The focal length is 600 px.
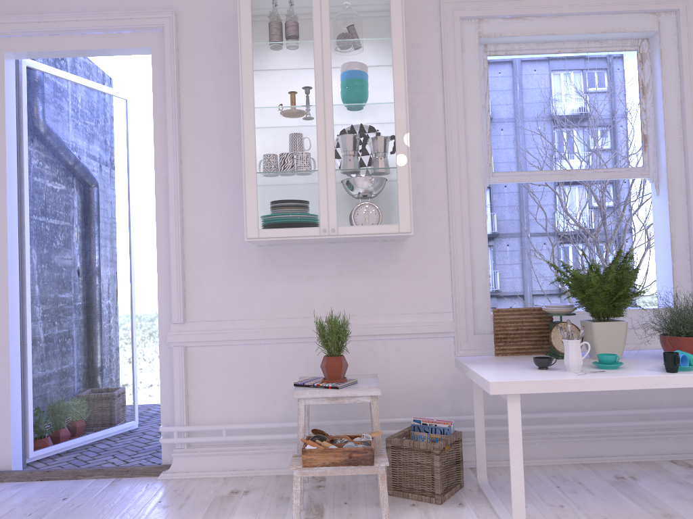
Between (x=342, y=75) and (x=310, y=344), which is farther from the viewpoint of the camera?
(x=310, y=344)

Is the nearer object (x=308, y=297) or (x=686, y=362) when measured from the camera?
(x=686, y=362)

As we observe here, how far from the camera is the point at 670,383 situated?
2280mm

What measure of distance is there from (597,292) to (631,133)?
1291mm

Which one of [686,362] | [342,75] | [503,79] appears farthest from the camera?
[503,79]

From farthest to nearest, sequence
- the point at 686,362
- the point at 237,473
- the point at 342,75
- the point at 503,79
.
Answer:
the point at 503,79 > the point at 237,473 > the point at 342,75 > the point at 686,362

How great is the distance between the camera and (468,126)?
337 cm

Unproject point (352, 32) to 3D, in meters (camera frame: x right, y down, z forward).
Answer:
(0.03, -1.12, 2.95)

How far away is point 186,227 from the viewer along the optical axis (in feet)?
10.9

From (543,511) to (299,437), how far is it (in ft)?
3.62

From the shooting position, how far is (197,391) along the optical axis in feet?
10.8

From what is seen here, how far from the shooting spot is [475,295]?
334cm

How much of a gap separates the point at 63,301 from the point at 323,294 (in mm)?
1728

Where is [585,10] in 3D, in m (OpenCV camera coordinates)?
(1.34, -1.40, 3.36)

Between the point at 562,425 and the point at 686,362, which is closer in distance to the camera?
the point at 686,362

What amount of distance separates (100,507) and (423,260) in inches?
79.6

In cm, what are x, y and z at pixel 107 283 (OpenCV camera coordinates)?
(-164, 16, 412)

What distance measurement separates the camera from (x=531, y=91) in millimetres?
3492

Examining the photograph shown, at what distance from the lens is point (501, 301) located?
6639 millimetres

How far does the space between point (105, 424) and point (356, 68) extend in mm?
2869

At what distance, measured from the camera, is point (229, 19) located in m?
3.36

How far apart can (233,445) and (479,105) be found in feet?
7.64

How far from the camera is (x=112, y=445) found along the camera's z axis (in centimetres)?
394
